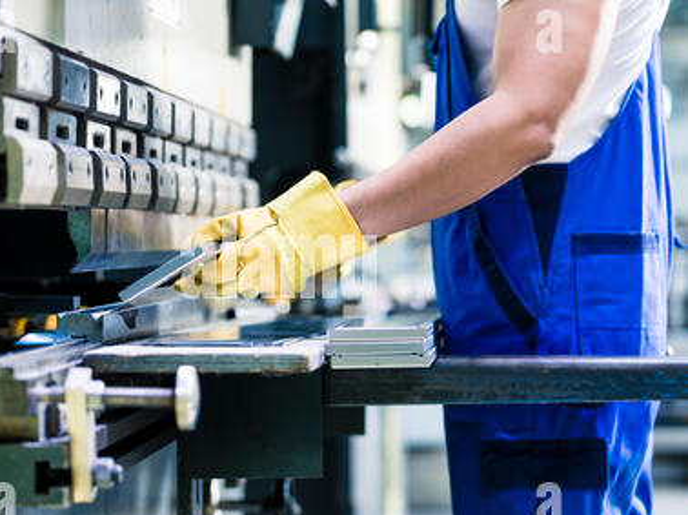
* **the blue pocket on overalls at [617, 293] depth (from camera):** 2.21 m
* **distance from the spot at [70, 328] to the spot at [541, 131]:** 0.60 m
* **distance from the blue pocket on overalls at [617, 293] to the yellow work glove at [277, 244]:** 0.46 m
